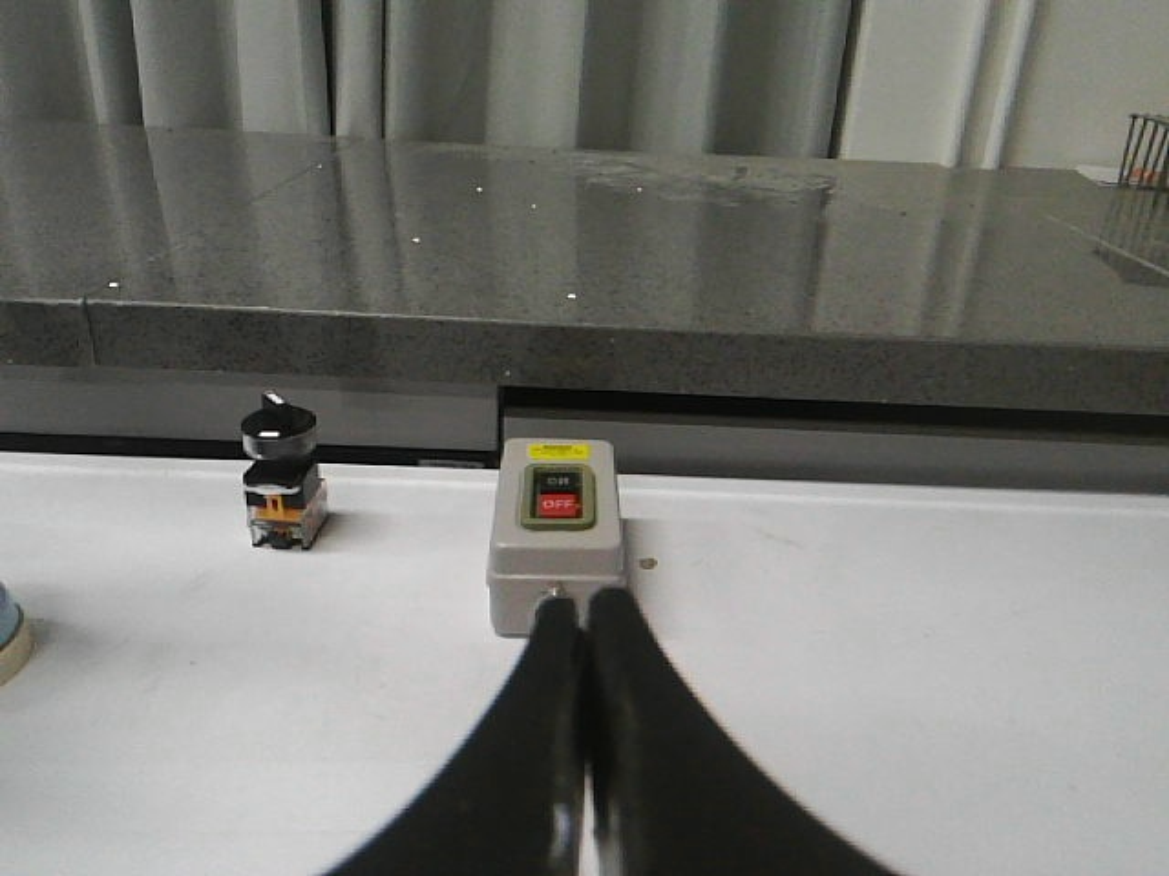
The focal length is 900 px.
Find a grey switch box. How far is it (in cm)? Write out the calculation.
Pixel: (558, 546)
Endpoints: (492, 537), (621, 537)
Size in the image = 621 - 492 = 129 px
Physical size ≈ 5.6 cm
Distance from the camera = focal length * physical size / size in the image = 900 * 5.6 / 129 = 39.1 cm
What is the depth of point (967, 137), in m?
1.065
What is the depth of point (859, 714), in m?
0.368
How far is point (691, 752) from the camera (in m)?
0.076
